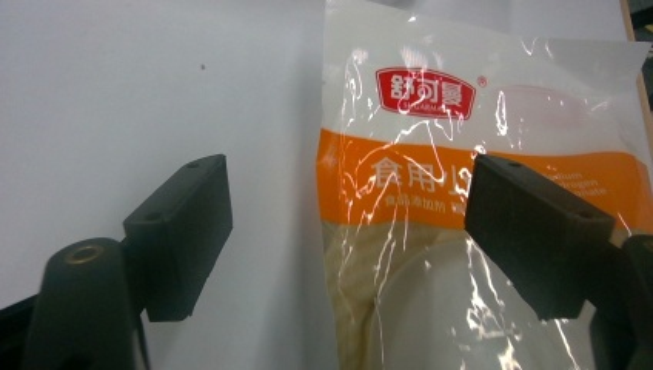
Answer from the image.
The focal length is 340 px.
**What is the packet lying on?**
The packet is lying on a white surface.

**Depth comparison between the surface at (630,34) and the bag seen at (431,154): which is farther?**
the surface at (630,34)

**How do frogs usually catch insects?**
Frogs usually catch insects with their long, sticky tongues.

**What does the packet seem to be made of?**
Shiny, partly clear plastic

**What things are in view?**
Plastic packet, white surface, black gripper fingers

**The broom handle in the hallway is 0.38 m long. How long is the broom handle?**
The broom handle is 0.38 m long.

